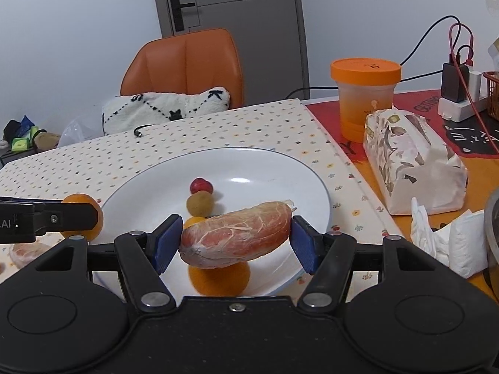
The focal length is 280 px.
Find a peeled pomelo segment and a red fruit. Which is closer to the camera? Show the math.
Peeled pomelo segment: at (235, 239), depth ≈ 12.4 cm
Red fruit: at (201, 185), depth ≈ 27.6 cm
Comparison: 12.4 < 27.6
Answer: peeled pomelo segment
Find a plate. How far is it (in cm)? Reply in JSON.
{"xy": [266, 165], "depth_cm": 28.4}
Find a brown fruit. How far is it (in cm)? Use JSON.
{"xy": [199, 204], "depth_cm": 25.0}
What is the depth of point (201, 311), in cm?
5.3
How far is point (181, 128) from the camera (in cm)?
49.5
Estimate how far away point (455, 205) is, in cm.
20.5
